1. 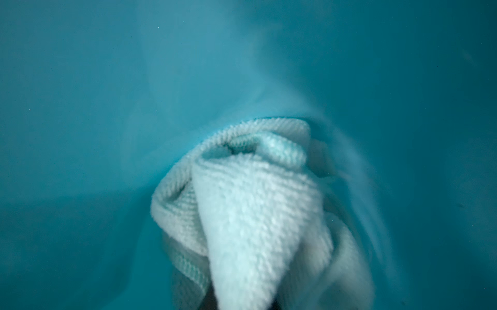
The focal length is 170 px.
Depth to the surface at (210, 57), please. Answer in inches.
2.4 inches.

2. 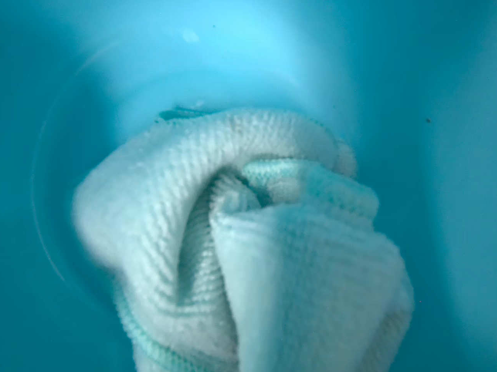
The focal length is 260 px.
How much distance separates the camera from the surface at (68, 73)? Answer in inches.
4.1 inches.

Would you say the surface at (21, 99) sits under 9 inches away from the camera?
Yes.

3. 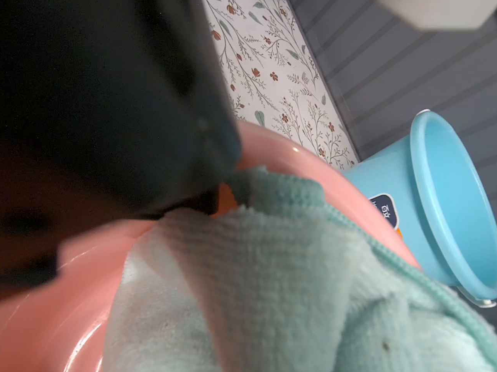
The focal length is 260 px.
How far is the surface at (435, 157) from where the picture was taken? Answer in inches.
14.0 inches.

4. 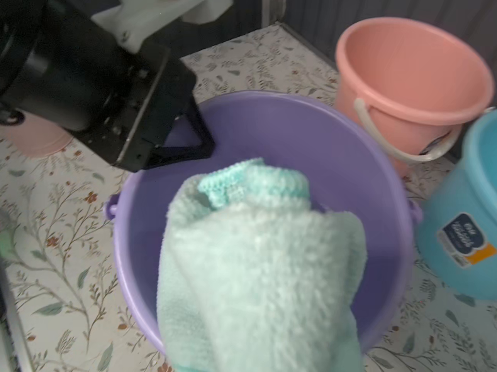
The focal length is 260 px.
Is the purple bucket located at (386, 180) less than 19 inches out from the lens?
Yes.

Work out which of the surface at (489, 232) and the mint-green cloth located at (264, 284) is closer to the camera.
The mint-green cloth located at (264, 284).

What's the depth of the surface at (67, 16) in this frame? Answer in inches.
5.0 inches.

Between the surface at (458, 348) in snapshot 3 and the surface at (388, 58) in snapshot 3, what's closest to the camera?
The surface at (458, 348) in snapshot 3.

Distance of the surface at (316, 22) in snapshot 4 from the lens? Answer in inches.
27.3 inches.

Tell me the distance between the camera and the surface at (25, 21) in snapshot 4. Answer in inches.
4.6 inches.

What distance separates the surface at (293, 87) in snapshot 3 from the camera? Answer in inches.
18.2 inches.

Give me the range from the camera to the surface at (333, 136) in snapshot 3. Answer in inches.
19.4 inches.

